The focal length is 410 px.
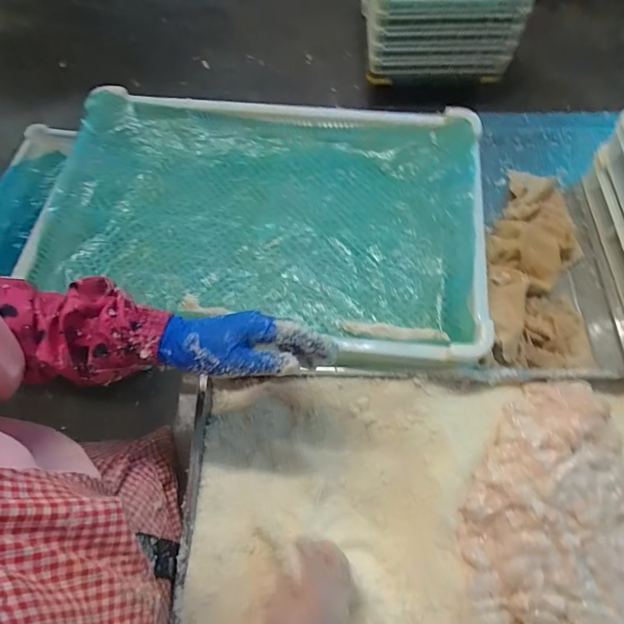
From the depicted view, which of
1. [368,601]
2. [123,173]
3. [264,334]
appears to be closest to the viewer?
[264,334]

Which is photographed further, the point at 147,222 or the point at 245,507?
the point at 147,222

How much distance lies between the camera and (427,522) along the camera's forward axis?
0.436 m

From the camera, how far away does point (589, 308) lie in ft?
1.992

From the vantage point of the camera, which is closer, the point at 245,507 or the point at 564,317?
the point at 245,507

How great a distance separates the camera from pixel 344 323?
1.718 feet

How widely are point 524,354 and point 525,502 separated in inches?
8.11

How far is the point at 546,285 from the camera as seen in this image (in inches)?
23.40

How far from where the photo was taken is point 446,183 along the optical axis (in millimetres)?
596

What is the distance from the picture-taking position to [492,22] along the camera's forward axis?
1635 mm

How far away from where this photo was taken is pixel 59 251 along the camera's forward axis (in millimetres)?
590

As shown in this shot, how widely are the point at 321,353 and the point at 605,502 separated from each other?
12.69 inches

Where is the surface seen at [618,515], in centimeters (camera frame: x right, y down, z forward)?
(31.2, 20.7, 40.1)

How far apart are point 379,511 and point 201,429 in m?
0.226

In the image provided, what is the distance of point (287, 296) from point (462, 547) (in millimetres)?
353

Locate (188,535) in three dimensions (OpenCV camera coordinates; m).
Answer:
(-0.125, 0.228, 0.418)

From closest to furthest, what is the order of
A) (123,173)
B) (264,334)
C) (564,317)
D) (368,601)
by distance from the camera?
(264,334), (368,601), (564,317), (123,173)

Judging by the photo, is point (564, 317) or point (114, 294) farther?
point (564, 317)

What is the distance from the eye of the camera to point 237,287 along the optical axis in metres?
0.562

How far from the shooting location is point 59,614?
215mm

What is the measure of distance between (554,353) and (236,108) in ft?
1.976

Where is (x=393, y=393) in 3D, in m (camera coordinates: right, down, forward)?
(0.098, 0.099, 0.490)

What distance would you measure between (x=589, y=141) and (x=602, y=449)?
23.97 inches
